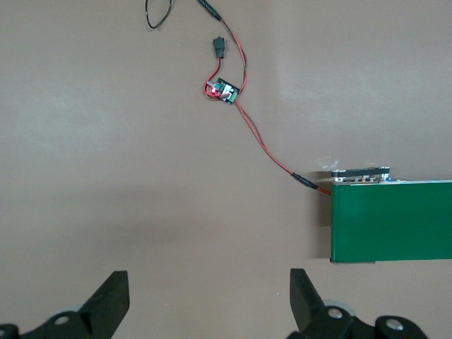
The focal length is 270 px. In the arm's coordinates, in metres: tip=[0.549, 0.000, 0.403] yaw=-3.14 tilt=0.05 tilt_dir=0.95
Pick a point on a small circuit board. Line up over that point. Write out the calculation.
Small circuit board: at (224, 89)
Going straight down, the gripper lands at: (229, 177)
Offset right in the picture ~ -0.007 m
Offset up in the picture ~ 0.177 m
Picture right, in the arm's axes = (cos(yaw), sin(yaw)) = (cos(-3.14), sin(-3.14)) = (-1.000, -0.002)
Picture up, in the arm's axes = (-sin(yaw), cos(yaw)) = (0.002, -1.000)
Move = offset right * picture right + offset up * picture up = -0.007 * (-1.000, -0.002) + 0.177 * (0.002, -1.000) = (0.007, -0.177) m
New position = tip + move = (0.549, 0.000) + (0.007, -0.177) = (0.556, -0.177) m
Length of the move = sqrt(0.007**2 + (-0.177)**2) = 0.177 m
Lined up already (within 0.02 m)? 0.177 >= 0.02, so no
